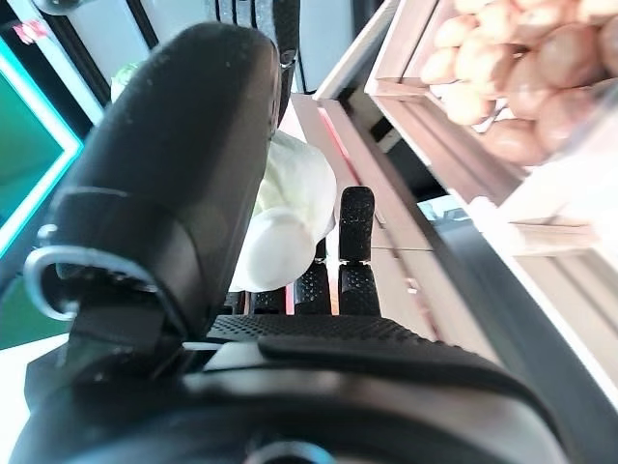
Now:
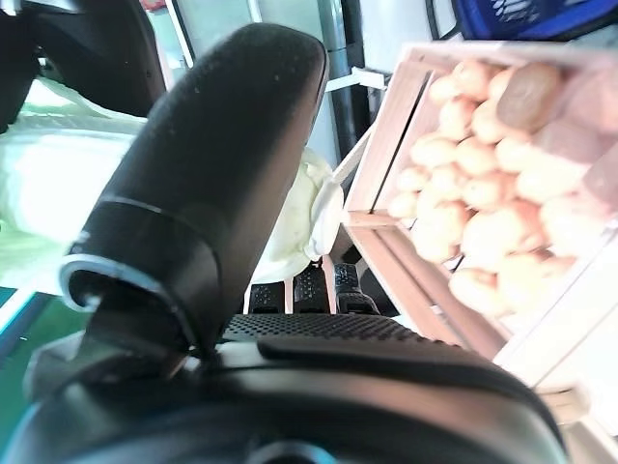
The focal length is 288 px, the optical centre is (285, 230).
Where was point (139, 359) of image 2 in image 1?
on the gripper
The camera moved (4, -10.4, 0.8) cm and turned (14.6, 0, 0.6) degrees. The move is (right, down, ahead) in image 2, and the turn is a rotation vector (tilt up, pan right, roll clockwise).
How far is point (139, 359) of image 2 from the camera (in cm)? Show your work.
Same point in image 1: it moves with the camera, so can't triangulate
Estimated depth ~ 4.6 cm
